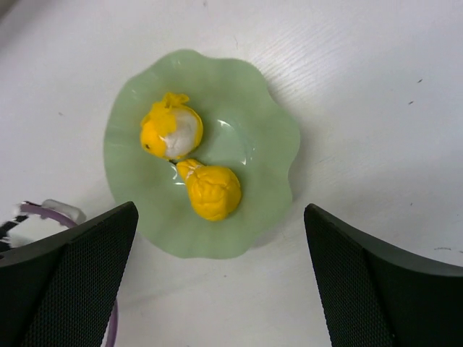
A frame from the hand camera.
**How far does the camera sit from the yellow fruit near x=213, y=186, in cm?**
31.1

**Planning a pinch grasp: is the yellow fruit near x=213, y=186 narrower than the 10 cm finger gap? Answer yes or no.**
Yes

